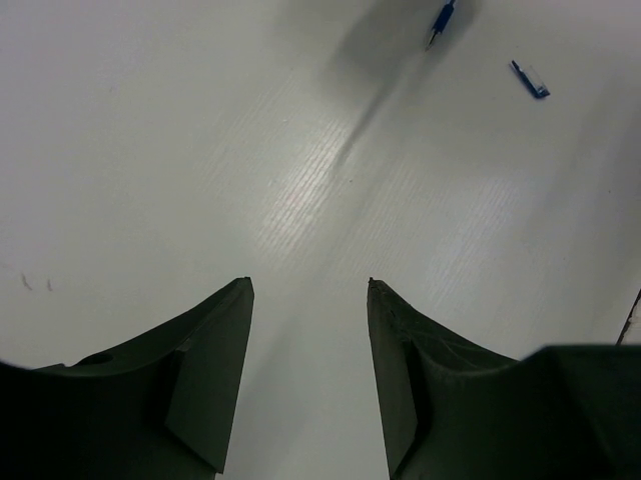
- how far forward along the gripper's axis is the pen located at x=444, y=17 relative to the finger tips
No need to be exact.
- around 33 cm
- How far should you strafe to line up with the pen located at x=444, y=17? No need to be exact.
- right: 13 cm
